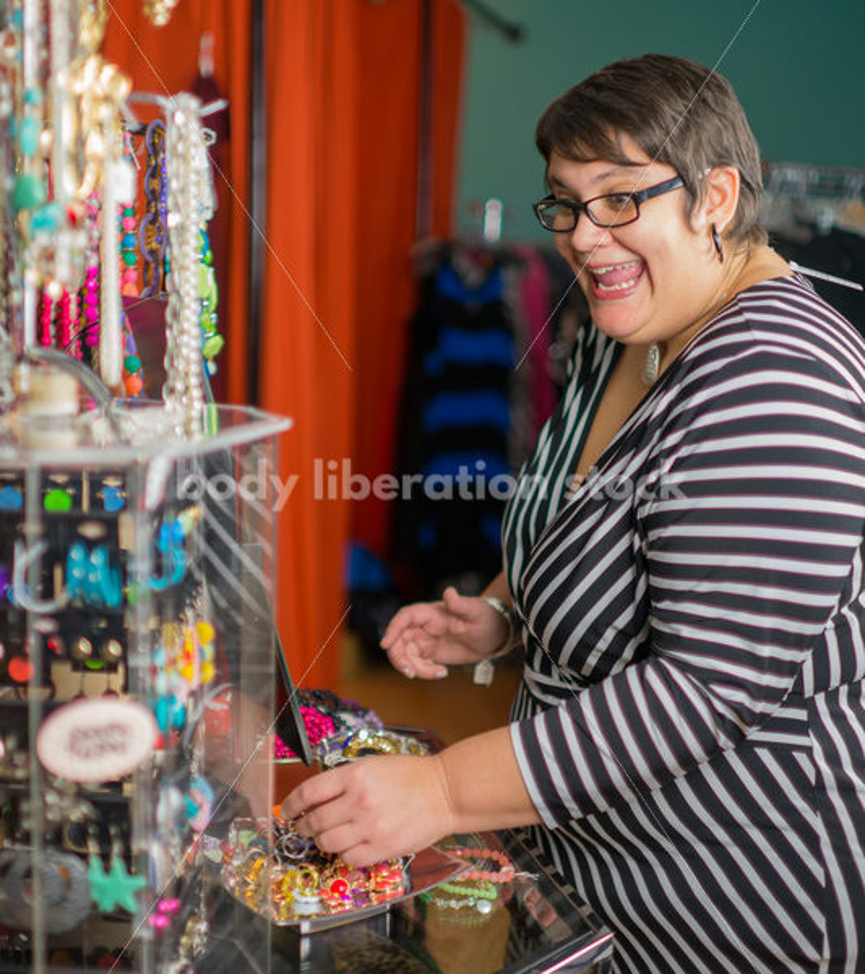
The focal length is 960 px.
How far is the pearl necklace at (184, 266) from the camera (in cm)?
73.9
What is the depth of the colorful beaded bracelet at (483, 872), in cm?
91.8
